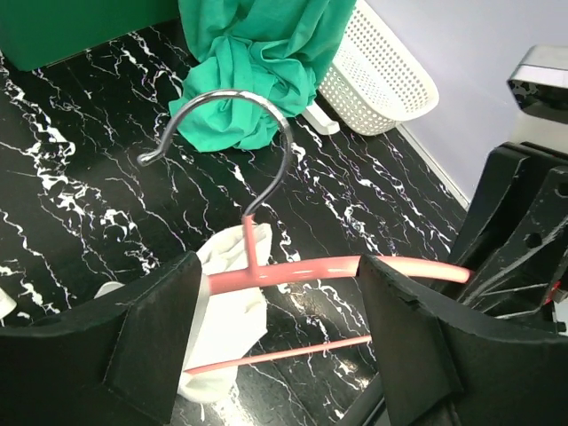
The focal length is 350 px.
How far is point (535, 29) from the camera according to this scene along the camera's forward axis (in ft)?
1.916

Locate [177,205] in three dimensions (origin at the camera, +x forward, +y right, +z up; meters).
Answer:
(0.479, -0.149, 0.015)

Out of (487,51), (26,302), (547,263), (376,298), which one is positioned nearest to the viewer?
(376,298)

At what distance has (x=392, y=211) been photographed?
2.068 feet

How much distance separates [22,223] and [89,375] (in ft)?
1.384

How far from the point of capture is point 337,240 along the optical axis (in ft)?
1.828

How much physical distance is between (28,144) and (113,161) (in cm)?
10.0

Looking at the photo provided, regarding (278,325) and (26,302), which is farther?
(278,325)

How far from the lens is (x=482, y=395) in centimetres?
6.3

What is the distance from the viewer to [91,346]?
71mm

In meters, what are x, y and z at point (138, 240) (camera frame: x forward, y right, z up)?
(0.440, -0.187, -0.030)

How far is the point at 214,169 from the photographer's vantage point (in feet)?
1.721

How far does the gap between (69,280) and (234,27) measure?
0.450 m

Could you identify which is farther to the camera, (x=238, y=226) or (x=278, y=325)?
(x=238, y=226)

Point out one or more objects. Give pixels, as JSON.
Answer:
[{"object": "hanger", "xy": [302, 269]}]

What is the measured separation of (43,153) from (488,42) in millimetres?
758

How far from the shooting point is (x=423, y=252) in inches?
24.31

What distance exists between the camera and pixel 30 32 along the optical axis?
0.439 meters
